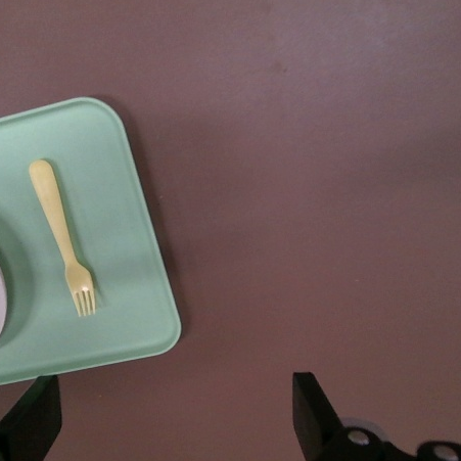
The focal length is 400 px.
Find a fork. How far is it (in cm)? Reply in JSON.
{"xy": [42, 176], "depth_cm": 36.4}
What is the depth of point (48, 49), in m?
0.334
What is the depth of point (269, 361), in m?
0.435
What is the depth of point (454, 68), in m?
0.336
